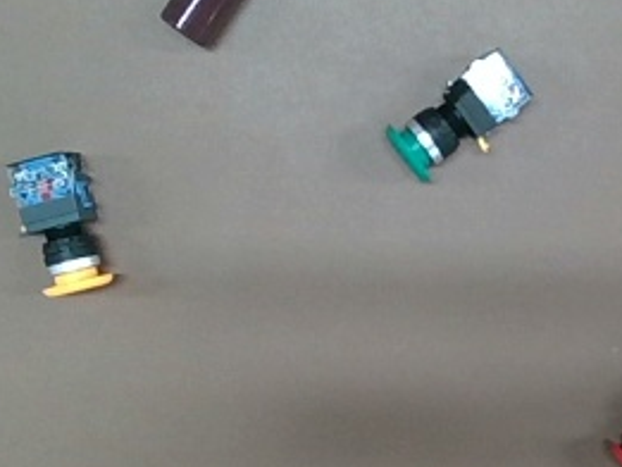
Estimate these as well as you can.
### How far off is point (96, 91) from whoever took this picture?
Point (96, 91) sits about 0.548 meters away.

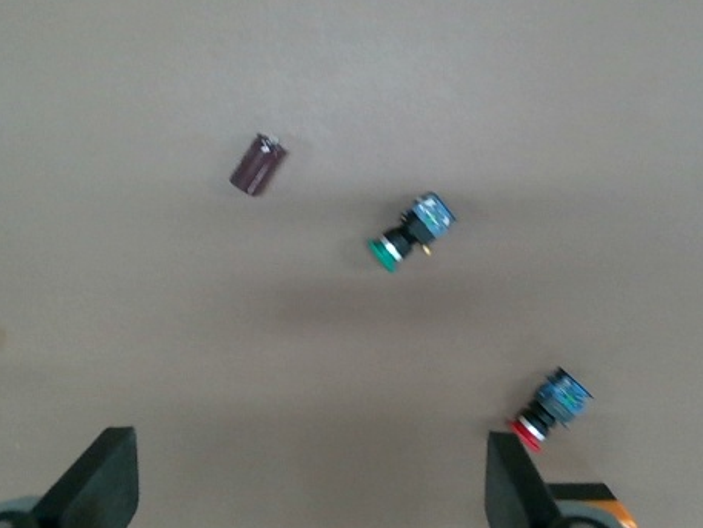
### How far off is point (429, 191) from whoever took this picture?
Point (429, 191) sits about 0.554 meters away.

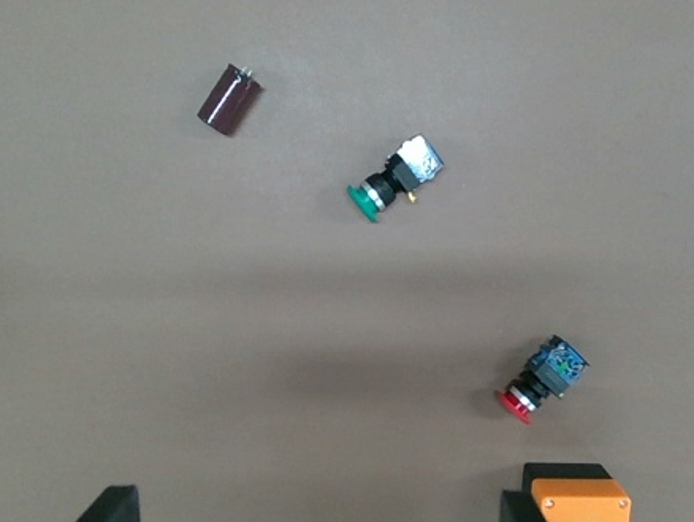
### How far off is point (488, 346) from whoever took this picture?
Point (488, 346) sits about 0.555 meters away.

